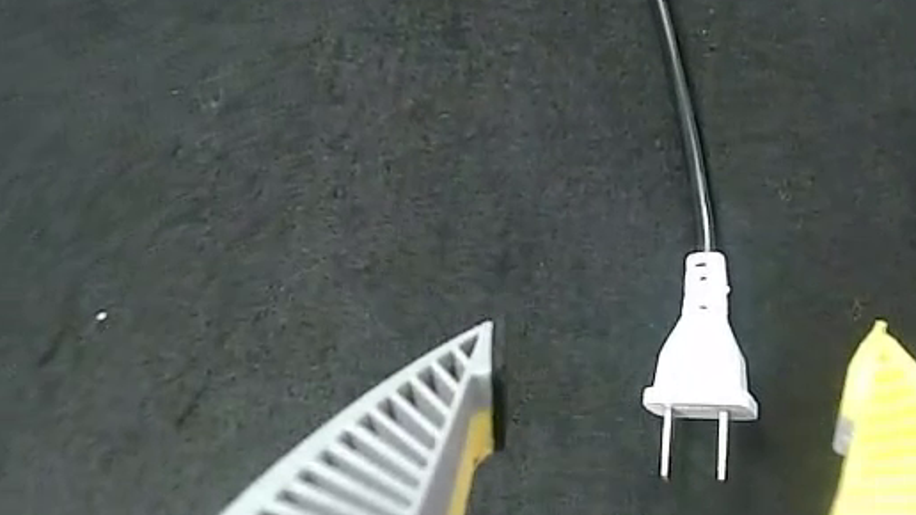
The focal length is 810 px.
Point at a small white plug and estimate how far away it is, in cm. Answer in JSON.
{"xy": [702, 370], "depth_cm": 17.8}
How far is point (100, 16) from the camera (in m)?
0.230
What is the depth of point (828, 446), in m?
0.183
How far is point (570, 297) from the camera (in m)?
0.198
